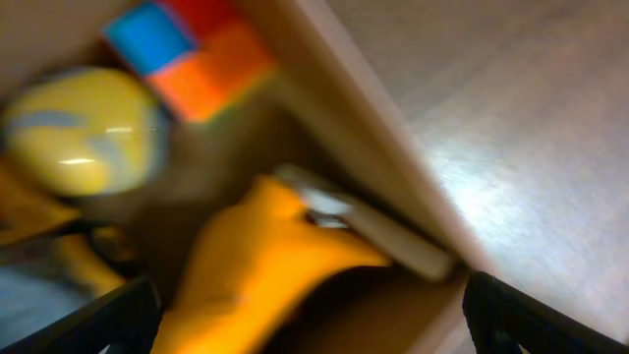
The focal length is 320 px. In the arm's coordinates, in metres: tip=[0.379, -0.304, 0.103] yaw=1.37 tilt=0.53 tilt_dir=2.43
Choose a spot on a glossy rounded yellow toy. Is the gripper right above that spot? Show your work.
Glossy rounded yellow toy: pixel (85, 133)
Going straight down, the gripper lands at: (282, 253)
Offset right in the picture ≈ -0.077 m
Offset up in the picture ≈ 0.050 m
Picture right, in the arm's axes = (cos(yaw), sin(yaw)) = (cos(1.37), sin(1.37)) = (0.199, 0.980)
Picture up, in the arm's axes = (-sin(yaw), cos(yaw)) = (-0.980, 0.199)
Move = offset right × picture right + offset up × picture up = -0.077 × (0.199, 0.980) + 0.050 × (-0.980, 0.199) = (-0.064, -0.066) m
Goal = tip + move = (0.379, -0.304) + (-0.064, -0.066) = (0.315, -0.370) m
Distance to move = √((-0.064)² + (-0.066)²) = 0.092 m
Lined up (within 0.02 m)? 0.092 ≥ 0.02, so no
